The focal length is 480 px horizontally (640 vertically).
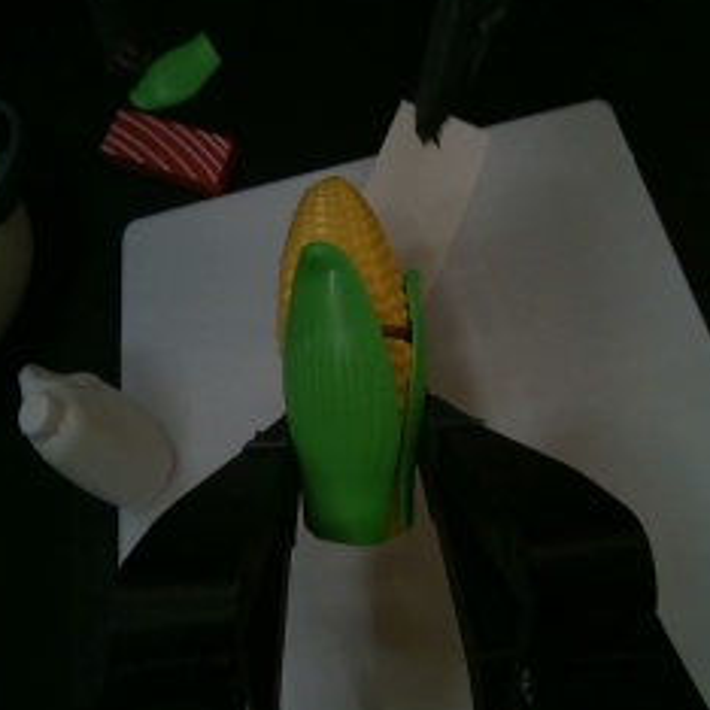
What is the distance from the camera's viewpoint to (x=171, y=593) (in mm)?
70

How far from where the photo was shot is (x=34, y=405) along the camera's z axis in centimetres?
15.0

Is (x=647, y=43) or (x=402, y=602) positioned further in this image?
(x=647, y=43)

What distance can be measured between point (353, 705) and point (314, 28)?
0.27 meters

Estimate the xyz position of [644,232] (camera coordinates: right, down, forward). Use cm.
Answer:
(14.1, -4.5, 23.1)

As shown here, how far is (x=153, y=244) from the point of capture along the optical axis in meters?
0.25

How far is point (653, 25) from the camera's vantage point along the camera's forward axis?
0.27 metres

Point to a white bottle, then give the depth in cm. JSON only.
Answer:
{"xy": [95, 444], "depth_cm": 16.4}

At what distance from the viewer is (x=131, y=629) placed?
0.07 meters

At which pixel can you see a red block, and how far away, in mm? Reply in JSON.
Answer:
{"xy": [174, 153], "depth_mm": 256}

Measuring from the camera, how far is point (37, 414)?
0.489 ft

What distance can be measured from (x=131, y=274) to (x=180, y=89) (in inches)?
3.70

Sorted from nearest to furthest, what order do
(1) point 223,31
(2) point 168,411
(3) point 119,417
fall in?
(3) point 119,417
(2) point 168,411
(1) point 223,31

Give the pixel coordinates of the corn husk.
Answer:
[347, 408]

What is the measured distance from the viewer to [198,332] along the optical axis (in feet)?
0.76

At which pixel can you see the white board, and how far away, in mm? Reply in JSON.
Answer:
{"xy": [581, 414], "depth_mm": 208}

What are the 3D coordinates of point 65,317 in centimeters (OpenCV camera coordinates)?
(-14.8, -1.5, 23.9)

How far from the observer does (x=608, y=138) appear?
24.7cm

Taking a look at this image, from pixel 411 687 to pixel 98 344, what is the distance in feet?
0.61

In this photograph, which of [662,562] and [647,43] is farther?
[647,43]

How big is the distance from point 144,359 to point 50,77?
0.17 metres
